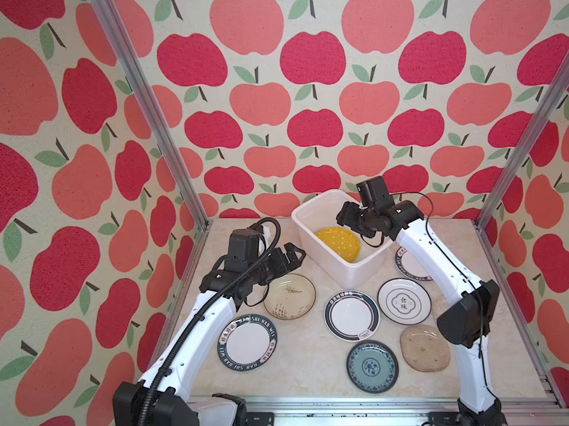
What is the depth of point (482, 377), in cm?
61.4
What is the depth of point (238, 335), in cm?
91.4
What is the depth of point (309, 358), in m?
0.877
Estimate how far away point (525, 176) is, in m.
1.000
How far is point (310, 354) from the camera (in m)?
0.886
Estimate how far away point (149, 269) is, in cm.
90.7
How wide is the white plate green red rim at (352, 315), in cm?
18.0
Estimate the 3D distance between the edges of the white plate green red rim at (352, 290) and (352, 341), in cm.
17.7
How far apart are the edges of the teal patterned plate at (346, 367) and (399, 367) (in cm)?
15.4
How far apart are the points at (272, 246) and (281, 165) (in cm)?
56.9
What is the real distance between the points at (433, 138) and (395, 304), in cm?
58.2
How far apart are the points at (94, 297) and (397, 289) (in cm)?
85.6
